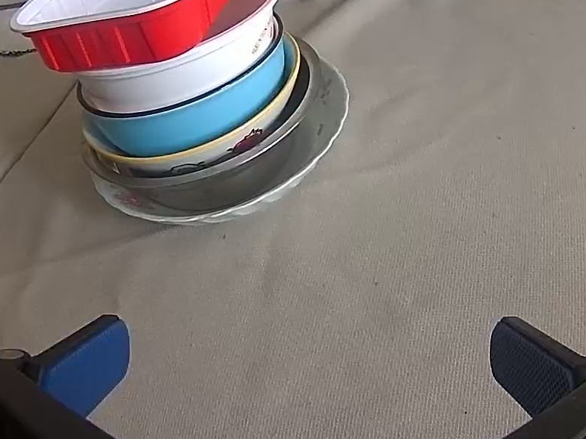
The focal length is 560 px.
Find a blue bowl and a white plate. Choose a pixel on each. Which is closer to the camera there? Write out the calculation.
Blue bowl: pixel (178, 128), depth ≈ 30.9 cm
White plate: pixel (323, 121), depth ≈ 34.1 cm
Depths: 30.9 < 34.1
Closer to the camera: blue bowl
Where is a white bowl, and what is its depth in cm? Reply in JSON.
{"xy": [240, 36], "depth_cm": 29.5}
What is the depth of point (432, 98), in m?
0.417
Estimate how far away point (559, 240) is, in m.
0.308
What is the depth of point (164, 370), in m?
0.294
